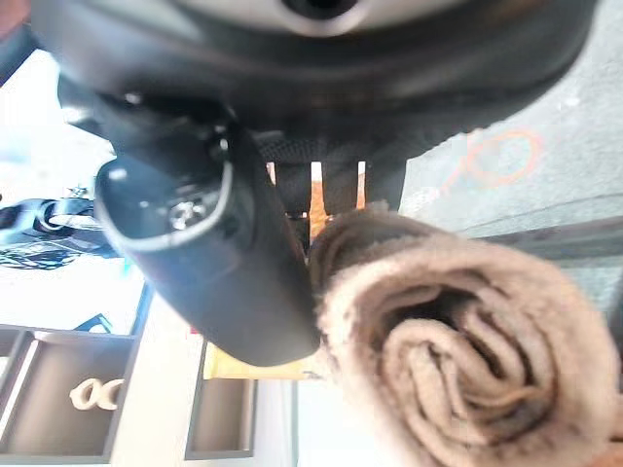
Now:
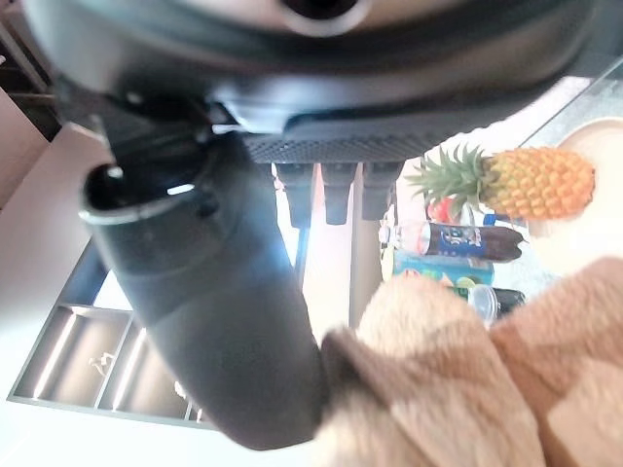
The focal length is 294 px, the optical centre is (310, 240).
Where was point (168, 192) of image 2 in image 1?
moved
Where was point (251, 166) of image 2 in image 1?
moved
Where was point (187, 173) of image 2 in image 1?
moved
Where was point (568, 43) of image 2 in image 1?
on the gripper
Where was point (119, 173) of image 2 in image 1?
on the gripper
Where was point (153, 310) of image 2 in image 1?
moved
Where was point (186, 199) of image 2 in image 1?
moved
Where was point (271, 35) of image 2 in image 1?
on the gripper
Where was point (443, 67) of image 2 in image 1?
on the gripper
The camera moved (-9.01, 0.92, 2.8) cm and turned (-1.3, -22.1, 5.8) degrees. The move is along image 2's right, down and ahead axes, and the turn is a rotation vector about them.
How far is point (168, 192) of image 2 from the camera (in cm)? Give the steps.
In image 1: it moved, so can't triangulate
Depth ≈ 5.6 cm
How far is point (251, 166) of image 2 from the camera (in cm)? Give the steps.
In image 1: it moved, so can't triangulate
Depth ≈ 6.3 cm
